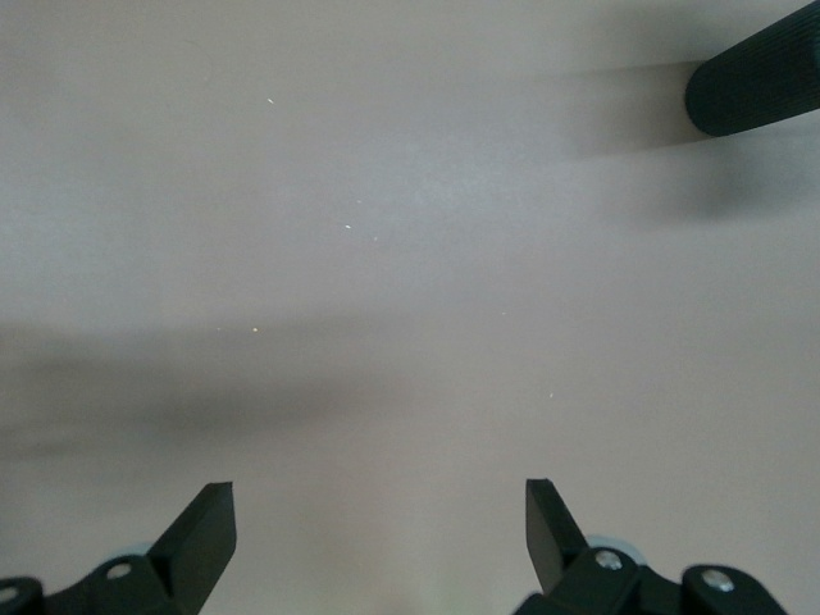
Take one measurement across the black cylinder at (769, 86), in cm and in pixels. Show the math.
Actual size ≈ 9.1 cm
Edges: (744, 41), (787, 117)
Size in pixels = √((787 - 744)² + (117 - 41)²) = 87 px
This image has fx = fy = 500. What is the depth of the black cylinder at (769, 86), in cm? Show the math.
Depth = focal length × actual size / size in pixels = 500 × 9.1 / 87 = 52.3 cm
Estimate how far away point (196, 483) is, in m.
0.640
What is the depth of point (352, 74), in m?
0.580
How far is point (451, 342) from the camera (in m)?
0.634
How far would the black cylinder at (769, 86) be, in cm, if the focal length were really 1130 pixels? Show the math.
Depth = focal length × actual size / size in pixels = 1130 × 9.1 / 87 = 118.2 cm
